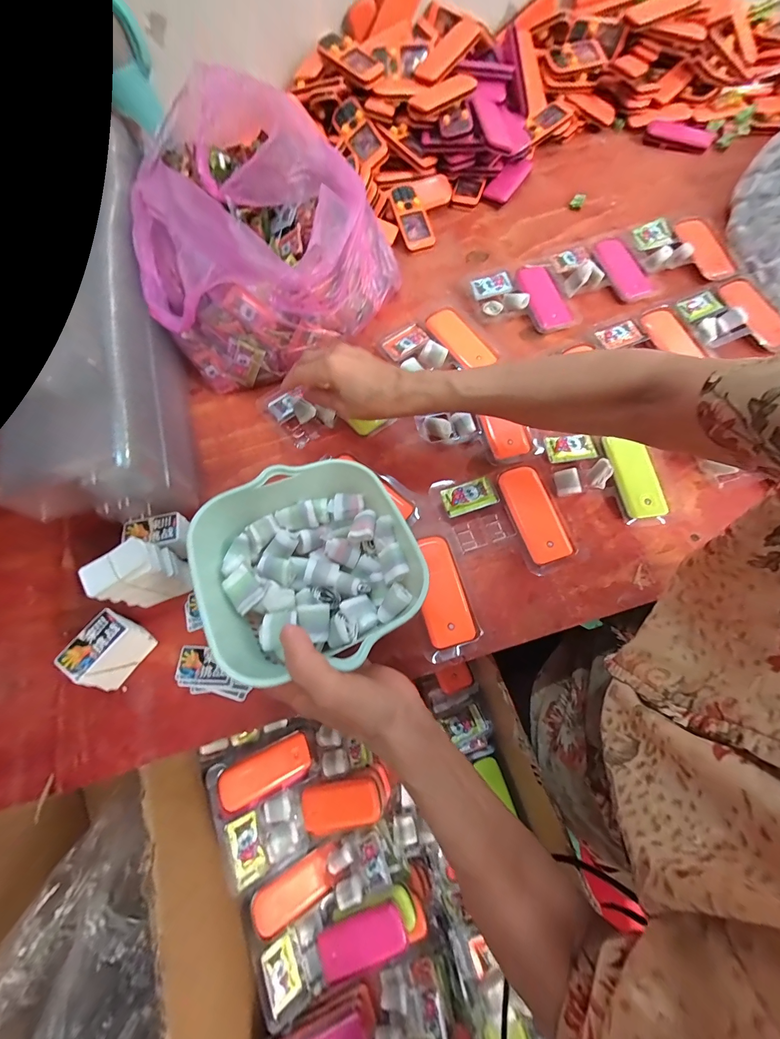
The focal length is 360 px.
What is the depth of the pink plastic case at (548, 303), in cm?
48.5
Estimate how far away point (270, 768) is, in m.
0.439
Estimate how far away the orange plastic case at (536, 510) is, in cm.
38.1
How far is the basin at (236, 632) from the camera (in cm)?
29.2
